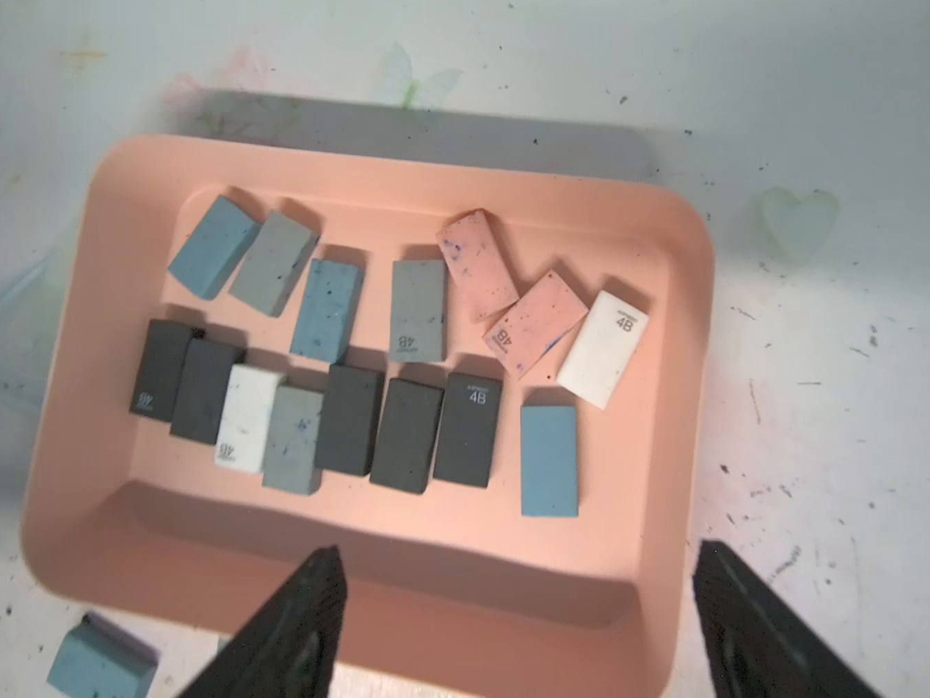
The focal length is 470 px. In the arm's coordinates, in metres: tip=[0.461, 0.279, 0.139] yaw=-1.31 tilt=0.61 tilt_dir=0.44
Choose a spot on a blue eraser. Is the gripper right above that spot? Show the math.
Blue eraser: pixel (549, 460)
Where the gripper would land: (538, 456)
Offset right in the image ~ 0.005 m
Offset up in the image ~ -0.001 m
Image right, in the arm's axes = (cos(yaw), sin(yaw)) = (cos(-1.31), sin(-1.31)) = (0.258, -0.966)
Image up, in the arm's axes = (-sin(yaw), cos(yaw)) = (0.966, 0.258)
Move = offset right * image right + offset up * image up = 0.005 * (0.258, -0.966) + (-0.001) * (0.966, 0.258) = (0.000, -0.005) m
New position = tip + move = (0.461, 0.279) + (0.000, -0.005) = (0.461, 0.274) m
Distance to move = sqrt(0.000**2 + (-0.005)**2) = 0.005 m
Lined up (within 0.02 m)? 0.005 < 0.02, so yes
